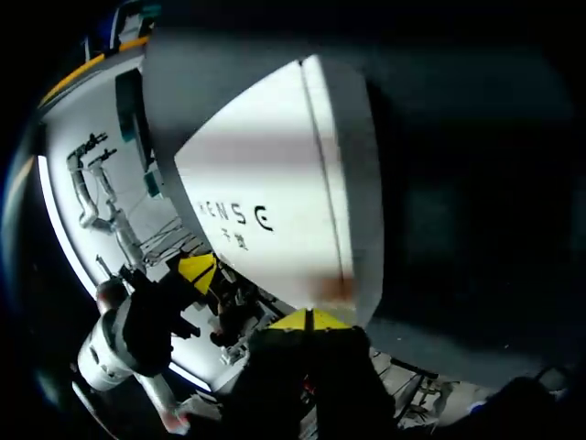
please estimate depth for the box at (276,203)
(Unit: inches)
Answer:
Maybe 3.4in.
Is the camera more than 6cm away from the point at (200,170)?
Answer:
Yes
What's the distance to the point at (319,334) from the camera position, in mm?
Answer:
79mm.
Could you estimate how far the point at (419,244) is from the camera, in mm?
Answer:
The point at (419,244) sits about 91mm away.
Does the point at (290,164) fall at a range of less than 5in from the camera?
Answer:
Yes
